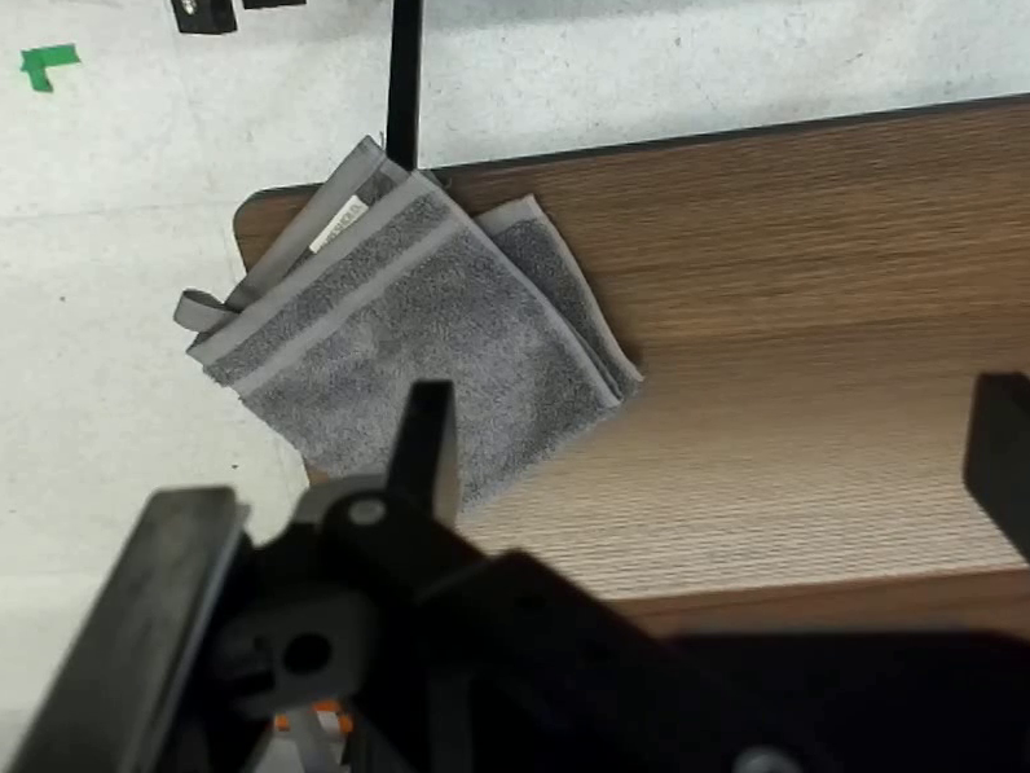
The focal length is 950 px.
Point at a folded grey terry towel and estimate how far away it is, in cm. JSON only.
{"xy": [434, 341], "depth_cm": 48.7}
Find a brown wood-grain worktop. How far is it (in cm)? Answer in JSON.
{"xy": [866, 320], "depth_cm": 49.1}
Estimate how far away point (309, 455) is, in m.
0.525
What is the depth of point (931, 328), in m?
0.491
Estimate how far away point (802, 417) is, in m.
0.518
